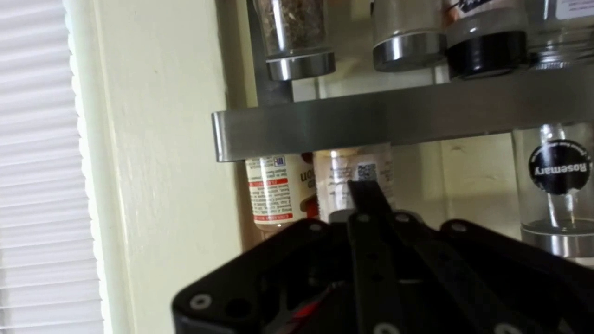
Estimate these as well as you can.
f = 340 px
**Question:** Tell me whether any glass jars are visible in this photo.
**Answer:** Yes, there are.

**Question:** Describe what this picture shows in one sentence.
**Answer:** A black robotic gripper is in front of a rack holding several spice jars, with a pale frame and a white window blind to the left.

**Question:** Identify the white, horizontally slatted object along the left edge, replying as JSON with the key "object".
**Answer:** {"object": "window blind"}

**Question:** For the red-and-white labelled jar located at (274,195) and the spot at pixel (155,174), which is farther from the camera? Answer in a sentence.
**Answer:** Of the red-and-white labelled jar located at (274,195) and the spot at pixel (155,174), the more distant from the viewpoint is the spot at pixel (155,174).

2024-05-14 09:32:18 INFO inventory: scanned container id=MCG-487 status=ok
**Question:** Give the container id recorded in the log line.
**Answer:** MCG-487

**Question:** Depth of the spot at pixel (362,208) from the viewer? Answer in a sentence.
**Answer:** The spot at pixel (362,208) is at a depth of 13.5 centimeters.

